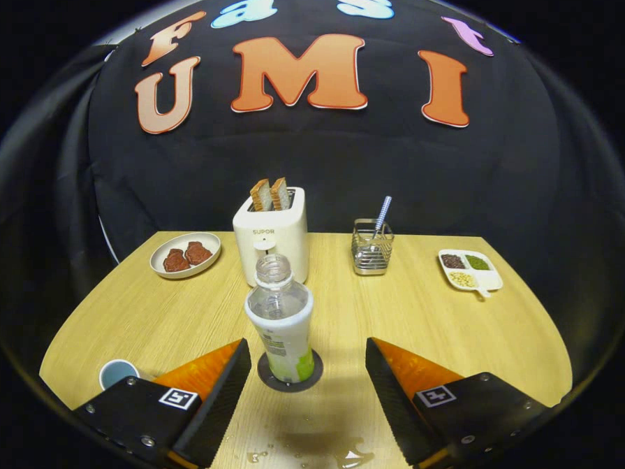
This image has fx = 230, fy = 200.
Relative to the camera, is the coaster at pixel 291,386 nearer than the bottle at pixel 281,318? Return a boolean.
false
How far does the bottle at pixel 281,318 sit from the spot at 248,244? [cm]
23.0 centimetres
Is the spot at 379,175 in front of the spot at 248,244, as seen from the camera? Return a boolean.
false
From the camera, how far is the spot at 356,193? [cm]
61.5 centimetres
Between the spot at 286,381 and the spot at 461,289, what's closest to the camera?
the spot at 286,381
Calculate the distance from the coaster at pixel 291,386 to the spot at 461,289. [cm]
40.3 centimetres
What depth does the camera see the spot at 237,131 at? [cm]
55.4 centimetres
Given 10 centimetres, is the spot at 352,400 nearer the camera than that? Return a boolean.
false
